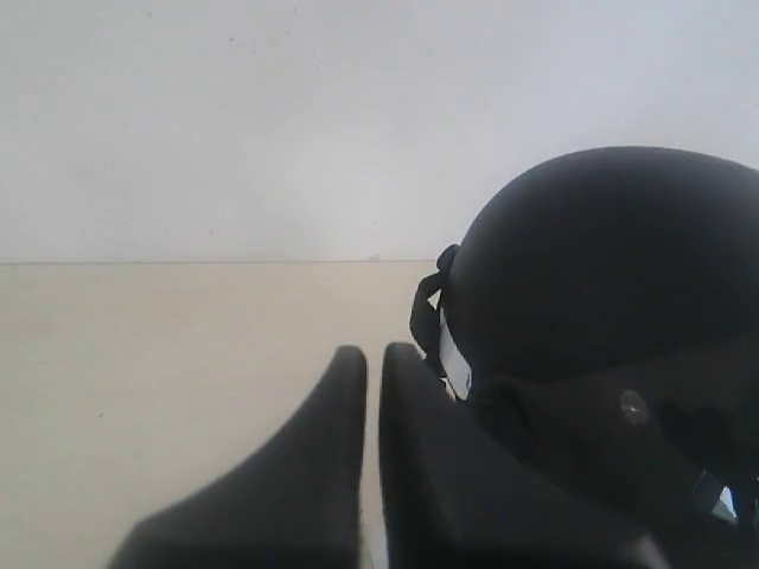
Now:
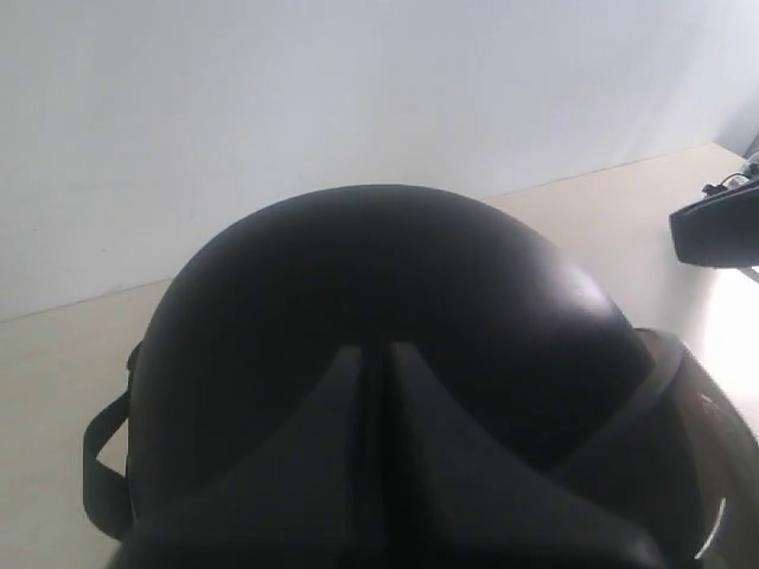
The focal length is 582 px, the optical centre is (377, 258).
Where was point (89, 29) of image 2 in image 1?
[424, 30]
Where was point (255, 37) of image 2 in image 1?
[547, 50]
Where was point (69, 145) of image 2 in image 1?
[383, 121]
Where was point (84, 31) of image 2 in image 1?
[420, 31]
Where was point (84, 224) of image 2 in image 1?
[374, 188]
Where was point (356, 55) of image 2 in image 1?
[633, 76]
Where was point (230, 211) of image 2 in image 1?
[483, 202]
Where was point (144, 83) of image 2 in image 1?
[449, 79]
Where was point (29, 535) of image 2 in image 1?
[298, 404]
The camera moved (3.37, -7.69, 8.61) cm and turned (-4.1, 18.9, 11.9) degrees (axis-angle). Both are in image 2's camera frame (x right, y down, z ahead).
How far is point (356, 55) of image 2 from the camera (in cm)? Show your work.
In image 1: (633, 76)
Lens distortion: small
Corrected for the turn = (633, 76) rotated by (4.1, -18.9, -11.9) degrees = (387, 17)
Parallax in y = 17 − 55 = -38 px
Pixels from centre = 17 − 258 = -241 px
Depth = (focal length × move down − pixels from centre × move ahead) / parallax = (582 × (-7.69) − (-241) × 8.61) / (-38) = (-4475.58 − (-2075.01)) / (-38) = -2400.57 / (-38) = 63.2 cm
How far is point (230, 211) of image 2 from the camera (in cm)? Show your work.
In image 1: (483, 202)
Lens distortion: small
Corrected for the turn = (483, 202) rotated by (4.1, -18.9, -11.9) degrees = (272, 159)
Parallax in y = 159 − 211 = -52 px
Pixels from centre = 159 − 258 = -99 px
Depth = (focal length × move down − pixels from centre × move ahead) / parallax = (582 × (-7.69) − (-99) × 8.61) / (-52) = (-4475.58 − (-852.39)) / (-52) = -3623.19 / (-52) = 69.7 cm
